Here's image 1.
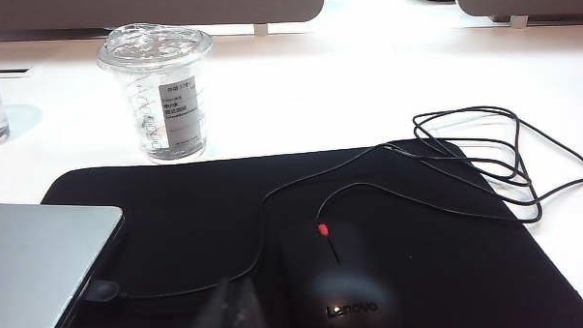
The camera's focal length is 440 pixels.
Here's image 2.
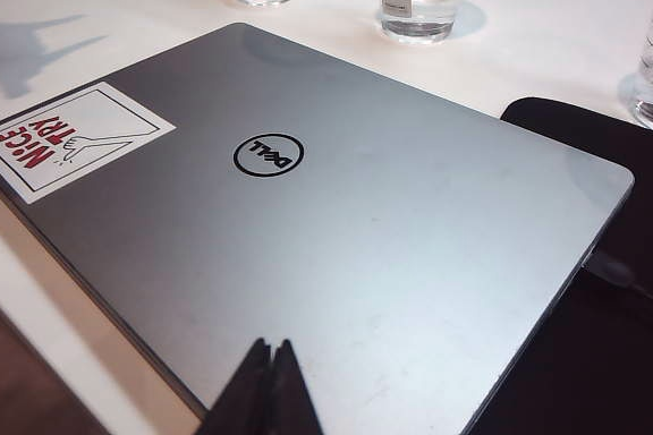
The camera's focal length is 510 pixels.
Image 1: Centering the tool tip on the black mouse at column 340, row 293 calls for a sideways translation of 4 cm to the right.
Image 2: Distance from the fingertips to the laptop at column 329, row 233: 15 cm.
